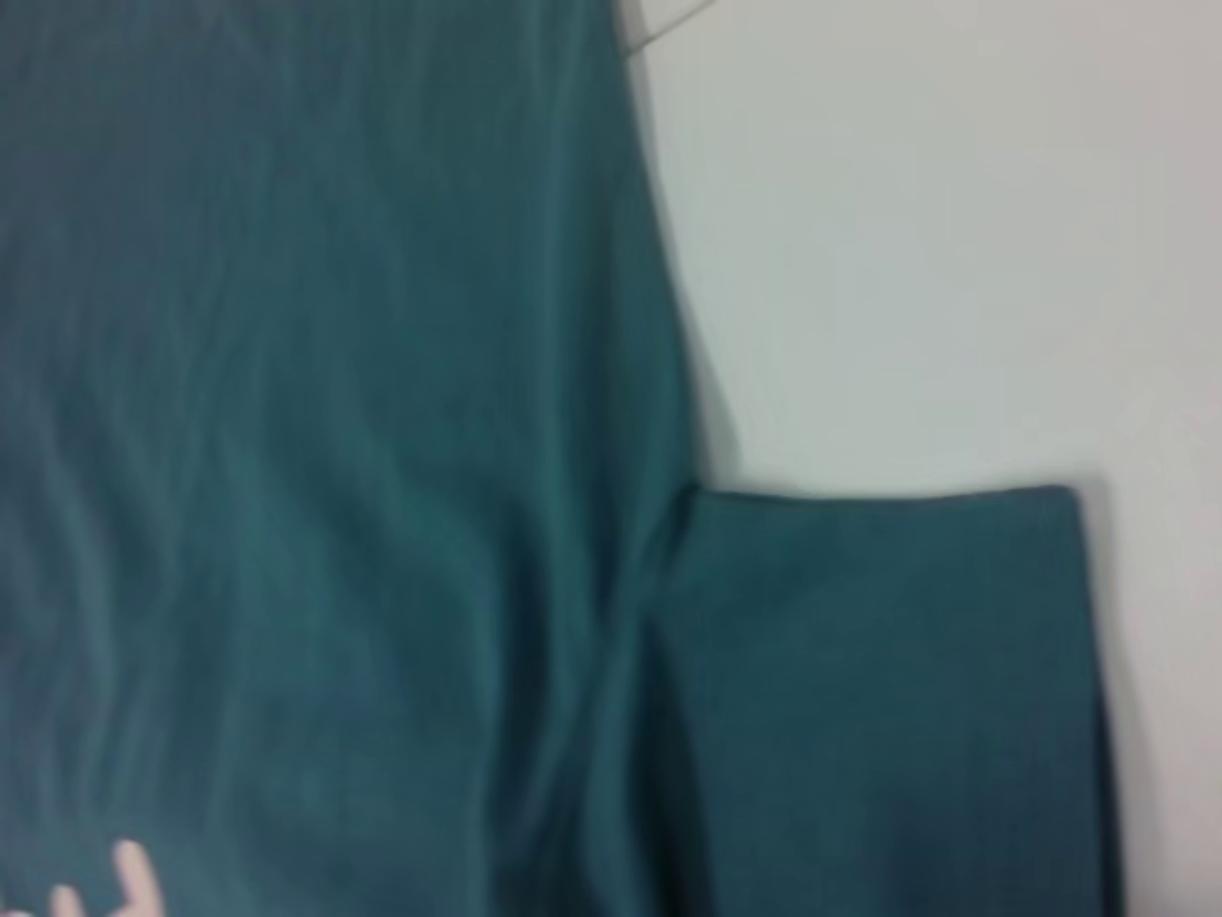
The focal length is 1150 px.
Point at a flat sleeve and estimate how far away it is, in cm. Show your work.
Location: (879, 690)
Endpoints: (677, 707), (1104, 702)
Apparent size = √((1104 − 677)² + (707 − 702)²) = 427 px
True size ≈ 8.1 cm
Depth = focal length × true size / apparent size = 1150 × 8.1 / 427 = 21.8 cm
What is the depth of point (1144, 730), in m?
0.192
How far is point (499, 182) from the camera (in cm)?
32.4
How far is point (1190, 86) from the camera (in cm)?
22.8
